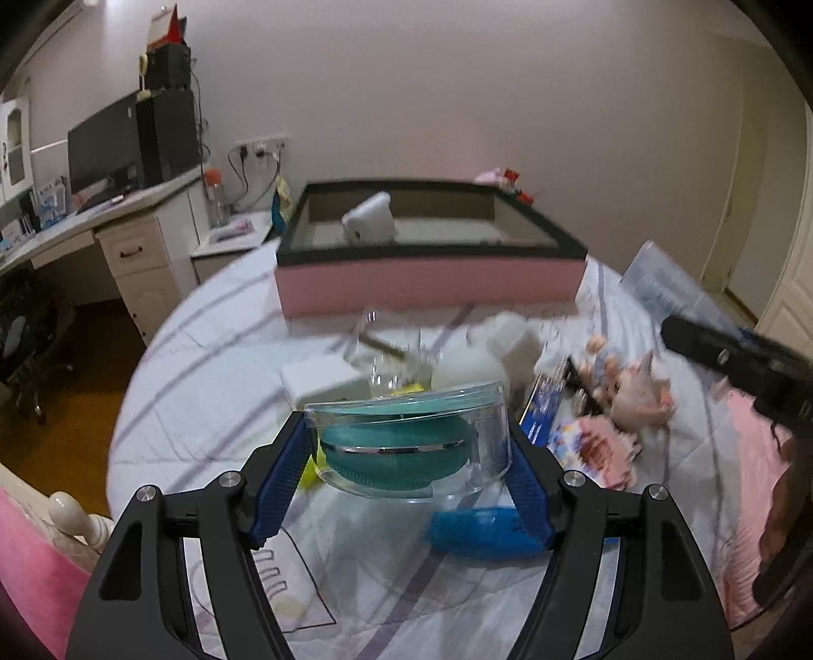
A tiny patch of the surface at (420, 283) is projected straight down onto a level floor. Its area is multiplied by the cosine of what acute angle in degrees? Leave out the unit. 86
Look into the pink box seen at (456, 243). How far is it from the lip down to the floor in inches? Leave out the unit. 2.0
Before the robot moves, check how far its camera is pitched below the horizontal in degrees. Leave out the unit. 39
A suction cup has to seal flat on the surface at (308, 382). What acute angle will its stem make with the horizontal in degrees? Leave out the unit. 75
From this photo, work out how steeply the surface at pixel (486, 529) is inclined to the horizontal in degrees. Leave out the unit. 6
